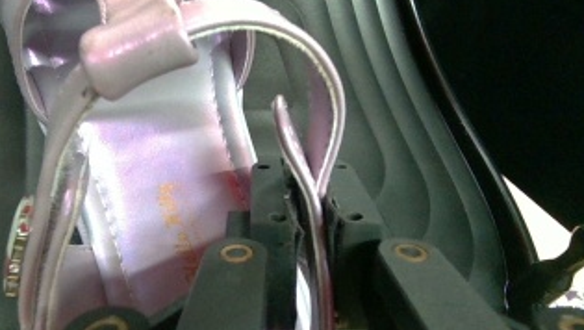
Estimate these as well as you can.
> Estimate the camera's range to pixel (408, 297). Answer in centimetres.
6.3 cm
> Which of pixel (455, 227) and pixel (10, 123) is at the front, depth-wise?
pixel (10, 123)
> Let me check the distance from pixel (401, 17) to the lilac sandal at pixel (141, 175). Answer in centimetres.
17.6 cm
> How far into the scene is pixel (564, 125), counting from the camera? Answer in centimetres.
94.3 cm
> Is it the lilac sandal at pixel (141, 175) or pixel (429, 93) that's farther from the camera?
pixel (429, 93)
